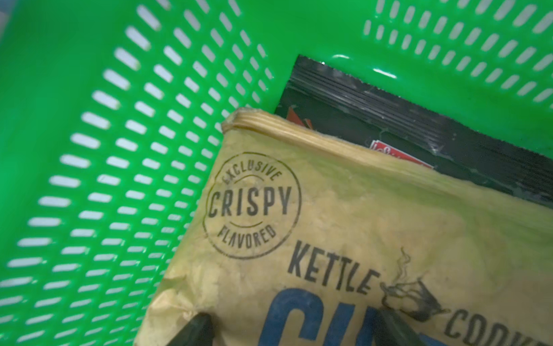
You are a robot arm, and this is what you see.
The image puts pixel [37, 116] at a depth of seven centimetres.
The camera depth at pixel [430, 289] is nine centimetres.
The segment joining pixel [37, 116] and pixel [343, 161] has a length of eleven centimetres.
The range offset of pixel [385, 127] beyond pixel [408, 261] is four centimetres.
From the viewpoint of this photo, pixel [343, 161] is eleven centimetres away.
Pixel [448, 8] and pixel [408, 261] are nine centimetres apart.
The camera sees pixel [290, 330] at a depth of nine centimetres.
Straight-line distance, pixel [290, 330] to pixel [385, 127]: eleven centimetres.
